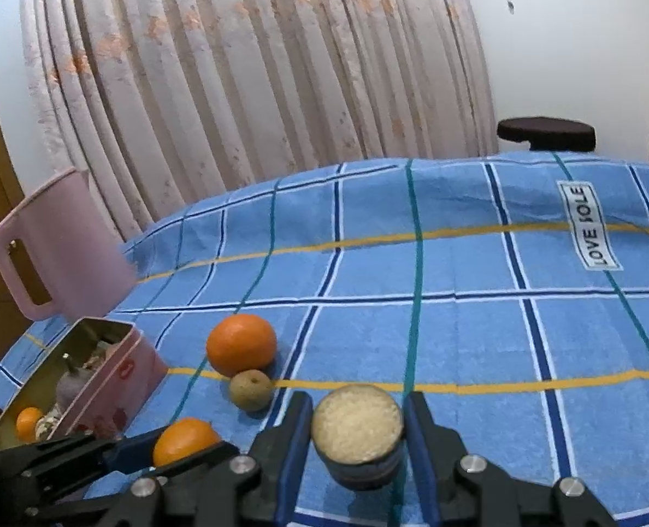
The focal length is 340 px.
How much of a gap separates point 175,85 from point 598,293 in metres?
1.174

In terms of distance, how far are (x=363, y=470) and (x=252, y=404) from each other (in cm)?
9.6

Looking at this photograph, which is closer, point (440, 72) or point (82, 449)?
point (82, 449)

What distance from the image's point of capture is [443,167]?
0.953 ft

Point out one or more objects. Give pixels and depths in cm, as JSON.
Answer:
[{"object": "small rice-filled bowl", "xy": [357, 426], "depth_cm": 10.1}]

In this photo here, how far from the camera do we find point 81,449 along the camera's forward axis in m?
0.119

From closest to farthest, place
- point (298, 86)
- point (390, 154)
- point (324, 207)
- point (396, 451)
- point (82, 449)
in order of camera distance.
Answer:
point (396, 451) < point (82, 449) < point (324, 207) < point (298, 86) < point (390, 154)

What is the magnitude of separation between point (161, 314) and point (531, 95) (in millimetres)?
2514

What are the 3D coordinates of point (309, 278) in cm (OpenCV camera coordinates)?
(-1.3, 1.3, 29.4)

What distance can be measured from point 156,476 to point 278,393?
9.5cm

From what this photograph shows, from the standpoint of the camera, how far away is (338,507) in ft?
0.385

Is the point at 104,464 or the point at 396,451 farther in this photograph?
the point at 104,464

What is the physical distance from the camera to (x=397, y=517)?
10.5 centimetres

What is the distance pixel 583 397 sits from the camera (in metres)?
0.118

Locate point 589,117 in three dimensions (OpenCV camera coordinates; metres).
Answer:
(1.709, -1.088, 1.562)

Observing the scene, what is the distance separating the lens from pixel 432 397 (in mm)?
153

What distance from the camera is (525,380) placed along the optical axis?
0.141 meters

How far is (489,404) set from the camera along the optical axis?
138 millimetres
